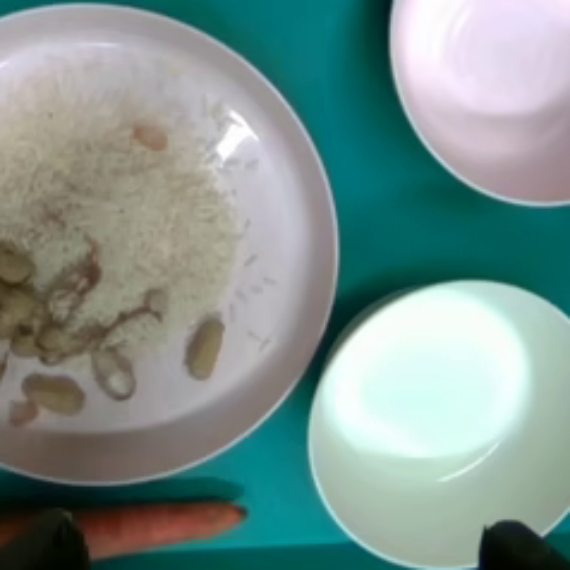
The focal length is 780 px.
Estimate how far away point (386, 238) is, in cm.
33.0
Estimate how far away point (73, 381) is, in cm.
32.1
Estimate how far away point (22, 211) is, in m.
0.30
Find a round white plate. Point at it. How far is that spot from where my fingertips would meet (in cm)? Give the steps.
Where the fingertips would meet: at (276, 552), depth ≈ 9.5 cm
Round white plate: at (142, 439), depth ≈ 32.5 cm
Forward = object depth − fingertip depth = 32.5 − 9.5 = 23.0 cm
Right of the fingertips ≈ -5.8 cm
Down from the fingertips ≈ 3.4 cm
Distance = √(forward² + right² + down²) = √(23.0² + (-5.8)² + 3.4²) = 24.0 cm
